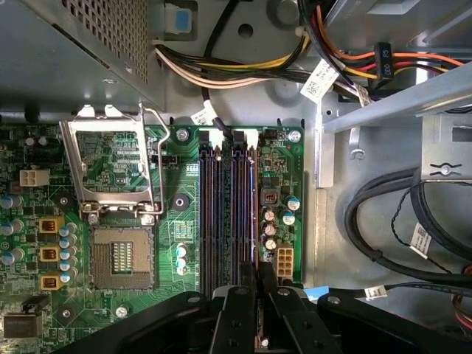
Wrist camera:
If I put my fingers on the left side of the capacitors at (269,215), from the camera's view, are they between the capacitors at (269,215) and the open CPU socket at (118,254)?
yes
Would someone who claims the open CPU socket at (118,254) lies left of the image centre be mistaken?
no
